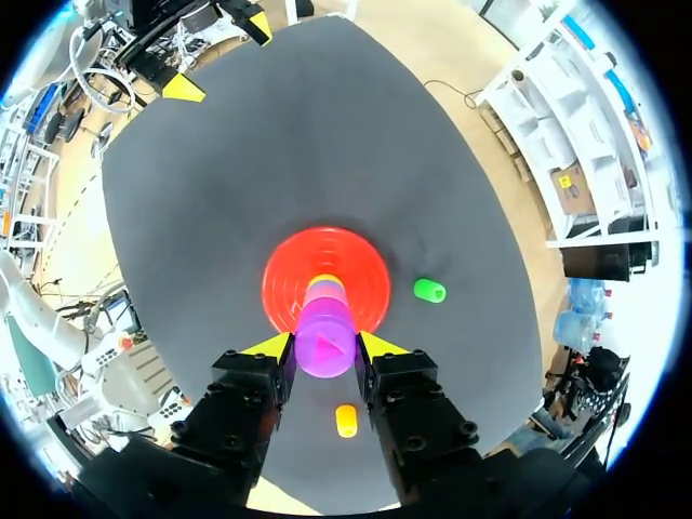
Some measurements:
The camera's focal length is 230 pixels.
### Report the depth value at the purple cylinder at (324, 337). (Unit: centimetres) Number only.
9.1

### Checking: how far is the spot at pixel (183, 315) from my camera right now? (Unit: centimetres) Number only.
30.1

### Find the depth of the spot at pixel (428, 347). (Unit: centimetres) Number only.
31.4

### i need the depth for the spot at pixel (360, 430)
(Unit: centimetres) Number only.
30.6

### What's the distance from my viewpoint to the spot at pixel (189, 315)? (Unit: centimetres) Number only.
30.2

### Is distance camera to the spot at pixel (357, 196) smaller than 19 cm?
nope

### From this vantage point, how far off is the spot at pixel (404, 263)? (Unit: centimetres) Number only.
31.5

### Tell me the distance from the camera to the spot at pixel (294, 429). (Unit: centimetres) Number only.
30.2

